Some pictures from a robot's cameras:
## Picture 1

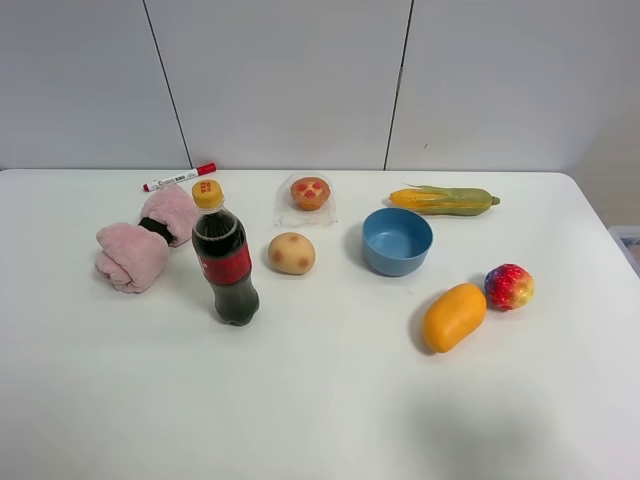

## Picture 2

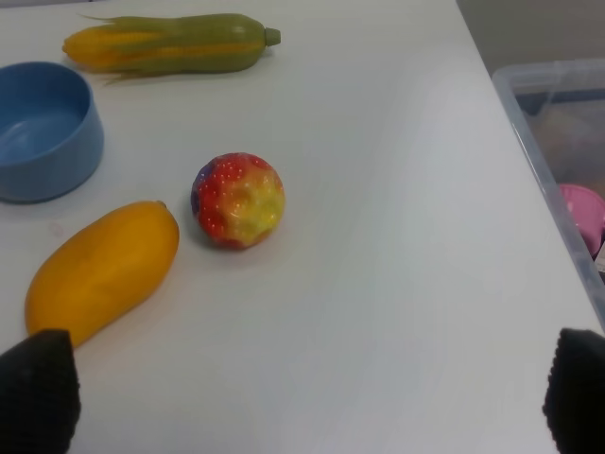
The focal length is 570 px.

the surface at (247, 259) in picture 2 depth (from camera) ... 43 cm
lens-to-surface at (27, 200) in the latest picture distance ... 46 cm
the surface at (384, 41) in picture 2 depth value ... 59 cm
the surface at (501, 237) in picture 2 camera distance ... 44 cm
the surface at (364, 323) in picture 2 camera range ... 40 cm
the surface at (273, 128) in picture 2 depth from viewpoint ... 52 cm
